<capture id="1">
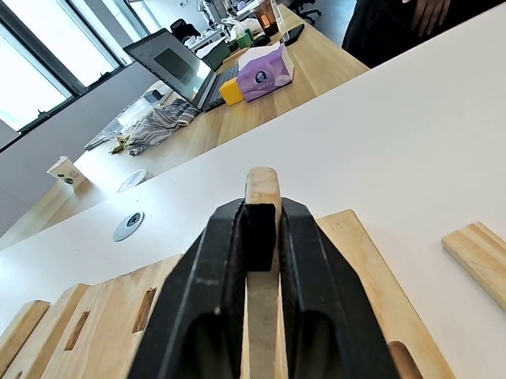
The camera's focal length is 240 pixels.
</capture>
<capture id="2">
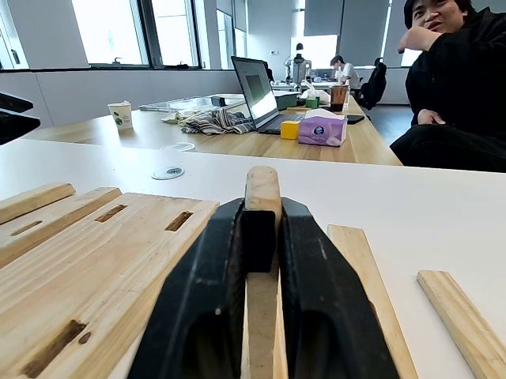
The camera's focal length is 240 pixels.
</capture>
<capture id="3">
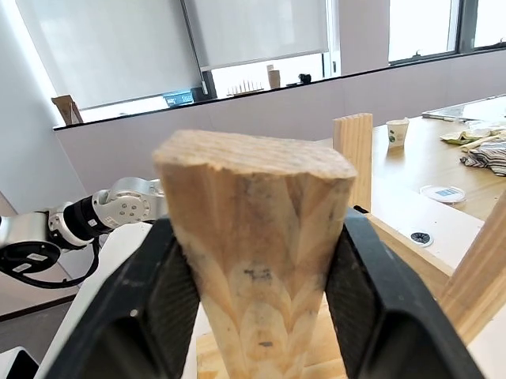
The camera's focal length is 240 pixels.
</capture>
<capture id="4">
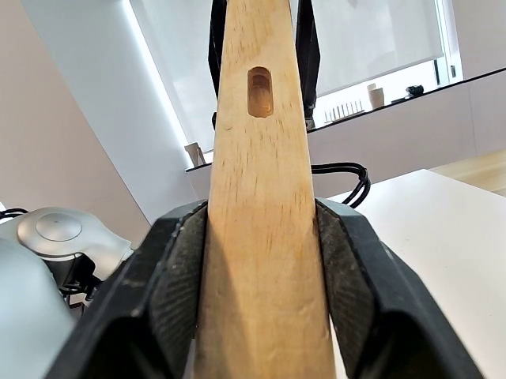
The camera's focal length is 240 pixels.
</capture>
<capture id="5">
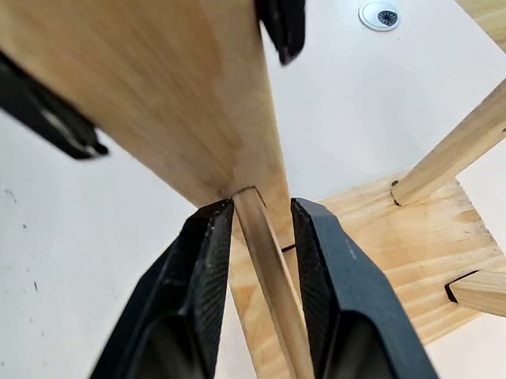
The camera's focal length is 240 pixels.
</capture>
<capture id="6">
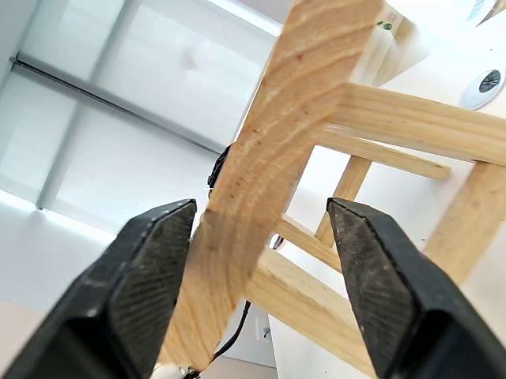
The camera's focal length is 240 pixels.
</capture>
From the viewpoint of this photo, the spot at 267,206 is 0.097 metres away.
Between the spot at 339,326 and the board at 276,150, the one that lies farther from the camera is the spot at 339,326.
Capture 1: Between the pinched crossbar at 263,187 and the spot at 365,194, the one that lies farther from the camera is the spot at 365,194.
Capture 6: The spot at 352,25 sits 0.089 metres from the camera.
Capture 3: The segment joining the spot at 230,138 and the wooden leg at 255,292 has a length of 0.046 metres.
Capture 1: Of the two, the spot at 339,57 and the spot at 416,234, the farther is the spot at 339,57.
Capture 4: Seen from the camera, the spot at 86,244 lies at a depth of 0.303 metres.
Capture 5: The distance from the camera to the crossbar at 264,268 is 0.103 metres.
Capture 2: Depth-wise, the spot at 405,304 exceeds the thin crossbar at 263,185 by 0.085 metres.
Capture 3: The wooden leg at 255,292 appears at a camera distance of 0.072 metres.
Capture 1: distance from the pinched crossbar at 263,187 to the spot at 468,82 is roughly 0.301 metres
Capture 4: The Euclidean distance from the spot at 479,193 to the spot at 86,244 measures 0.875 metres.
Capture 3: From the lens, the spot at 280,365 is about 0.096 metres away.
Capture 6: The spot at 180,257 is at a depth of 0.082 metres.
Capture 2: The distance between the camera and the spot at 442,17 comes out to 0.810 metres.
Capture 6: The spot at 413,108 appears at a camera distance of 0.105 metres.
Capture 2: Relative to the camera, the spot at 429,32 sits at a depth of 0.806 metres.
